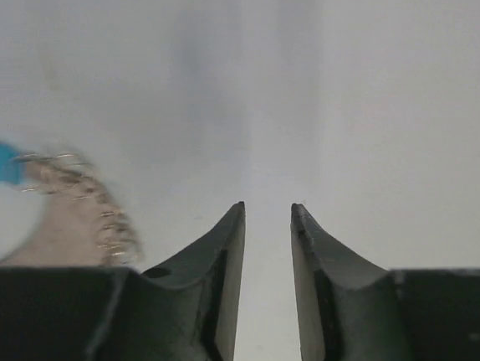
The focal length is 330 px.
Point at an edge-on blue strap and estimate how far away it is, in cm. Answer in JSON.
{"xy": [12, 170], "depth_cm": 19.8}
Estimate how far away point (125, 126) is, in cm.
19.2
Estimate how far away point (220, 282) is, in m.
0.078
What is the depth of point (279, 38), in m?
0.177
